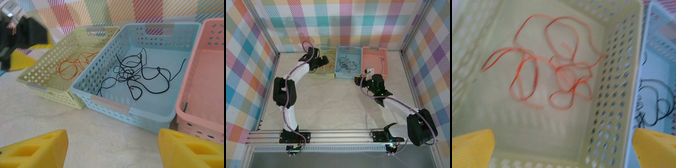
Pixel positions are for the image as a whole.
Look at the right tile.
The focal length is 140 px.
Q1. Next: the green basket near 616,87 or the surface at 567,41, which is closer to the camera?
A1. The green basket near 616,87.

Q2. Compute the norm of the vector from the green basket near 616,87 to the surface at 497,69. Give it in centimeters. A rough figure will do.
A2. Approximately 18cm.

Q3. which one closer to camera, the surface at 587,138 or the surface at 468,130?
A3. The surface at 468,130.

Q4. Range to the surface at 497,69 (centimeters)? A rough figure will do.
A4. Approximately 19cm.

Q5. From where this photo was taken, how far away is the surface at 601,58 (centimeters)? A rough figure will do.
A5. Approximately 26cm.

Q6. The surface at 537,50 is how far from the camera (centimeters)? A rough figure will do.
A6. Approximately 22cm.

Q7. how far the surface at 468,130 from the surface at 601,58
Give it in centimeters. A rough figure will do.
A7. Approximately 24cm.

Q8. What's the distance from my viewpoint to the surface at 560,99 (centimeters)? A rough figure will do.
A8. Approximately 23cm.

